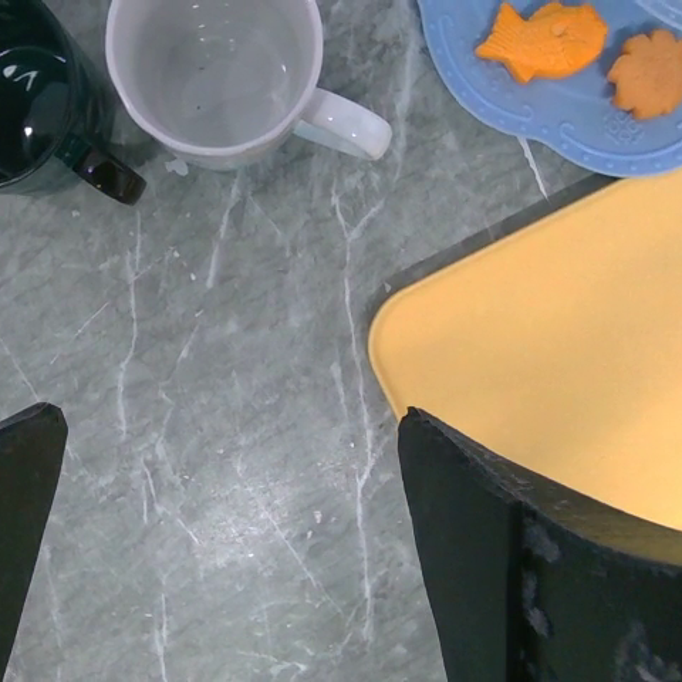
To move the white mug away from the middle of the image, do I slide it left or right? left
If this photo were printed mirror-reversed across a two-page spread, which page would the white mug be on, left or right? right
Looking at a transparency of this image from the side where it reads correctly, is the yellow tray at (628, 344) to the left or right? right
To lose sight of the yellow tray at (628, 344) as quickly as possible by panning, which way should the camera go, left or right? left
